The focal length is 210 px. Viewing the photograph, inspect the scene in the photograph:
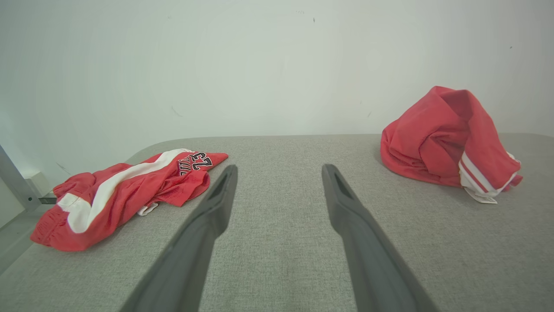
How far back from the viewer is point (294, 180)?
31.6 centimetres

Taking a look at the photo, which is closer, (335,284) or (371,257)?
(371,257)

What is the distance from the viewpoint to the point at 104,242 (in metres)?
0.237

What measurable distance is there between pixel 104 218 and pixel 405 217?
1.168 ft

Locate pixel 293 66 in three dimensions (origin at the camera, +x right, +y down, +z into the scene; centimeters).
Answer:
(4.4, -27.4, 57.1)

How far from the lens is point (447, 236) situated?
0.229 metres

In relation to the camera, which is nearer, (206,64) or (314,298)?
(314,298)

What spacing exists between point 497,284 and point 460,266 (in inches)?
1.31

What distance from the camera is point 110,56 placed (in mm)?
550

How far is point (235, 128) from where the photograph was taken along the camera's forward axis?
65.2 centimetres

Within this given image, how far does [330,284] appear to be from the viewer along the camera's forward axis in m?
0.192

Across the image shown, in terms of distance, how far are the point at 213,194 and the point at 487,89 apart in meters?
0.873

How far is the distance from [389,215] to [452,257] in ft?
0.239

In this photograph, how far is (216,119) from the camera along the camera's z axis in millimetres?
637

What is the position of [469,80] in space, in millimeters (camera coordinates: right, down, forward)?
(569, -251, 589)

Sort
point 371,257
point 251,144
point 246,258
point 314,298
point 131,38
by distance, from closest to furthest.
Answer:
1. point 371,257
2. point 314,298
3. point 246,258
4. point 251,144
5. point 131,38

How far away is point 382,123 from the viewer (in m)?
0.651

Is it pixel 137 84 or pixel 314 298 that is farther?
pixel 137 84

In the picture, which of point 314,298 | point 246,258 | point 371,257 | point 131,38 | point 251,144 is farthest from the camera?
point 131,38

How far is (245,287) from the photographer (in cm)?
19.2

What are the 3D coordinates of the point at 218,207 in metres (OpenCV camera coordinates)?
(-0.024, 0.017, 0.082)

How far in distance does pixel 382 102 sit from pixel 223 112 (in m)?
0.484

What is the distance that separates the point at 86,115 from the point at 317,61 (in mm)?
723
